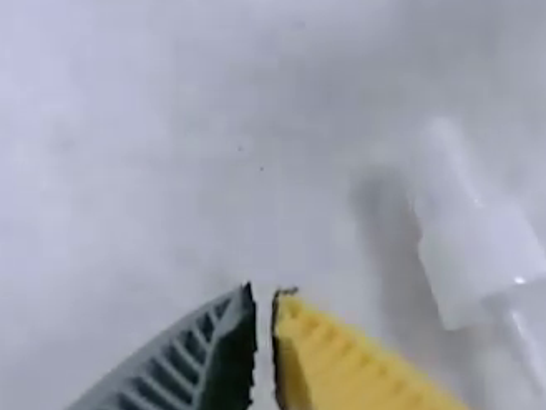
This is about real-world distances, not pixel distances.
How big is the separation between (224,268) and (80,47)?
70mm

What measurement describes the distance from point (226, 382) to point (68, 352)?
63mm

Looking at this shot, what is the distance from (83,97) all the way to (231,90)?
36 millimetres

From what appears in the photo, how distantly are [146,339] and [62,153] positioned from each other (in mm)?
50

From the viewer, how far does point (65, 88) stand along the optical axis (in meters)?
0.184

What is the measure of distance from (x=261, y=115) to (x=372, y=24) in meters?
0.036

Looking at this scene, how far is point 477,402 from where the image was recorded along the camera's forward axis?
5.82 inches

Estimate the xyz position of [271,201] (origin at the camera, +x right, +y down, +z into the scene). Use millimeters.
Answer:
(0, -1, 168)

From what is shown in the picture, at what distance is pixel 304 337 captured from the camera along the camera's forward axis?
4.51 inches

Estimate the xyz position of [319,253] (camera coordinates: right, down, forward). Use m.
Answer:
(0.010, 0.010, 0.162)

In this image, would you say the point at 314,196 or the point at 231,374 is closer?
the point at 231,374

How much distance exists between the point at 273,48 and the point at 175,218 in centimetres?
4.8

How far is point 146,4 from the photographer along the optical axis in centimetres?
19.1

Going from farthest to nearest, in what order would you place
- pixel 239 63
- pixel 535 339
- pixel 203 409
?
pixel 239 63, pixel 535 339, pixel 203 409

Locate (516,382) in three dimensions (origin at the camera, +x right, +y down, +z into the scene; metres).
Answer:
(0.048, 0.035, 0.148)

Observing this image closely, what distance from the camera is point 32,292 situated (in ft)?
0.546

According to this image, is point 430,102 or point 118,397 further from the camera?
point 430,102

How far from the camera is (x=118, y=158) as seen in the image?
176mm

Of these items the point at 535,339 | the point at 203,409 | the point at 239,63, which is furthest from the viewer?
the point at 239,63

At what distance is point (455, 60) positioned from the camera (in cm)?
17.6

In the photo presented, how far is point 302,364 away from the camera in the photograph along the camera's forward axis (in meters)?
0.109

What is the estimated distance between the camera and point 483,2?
0.180 metres
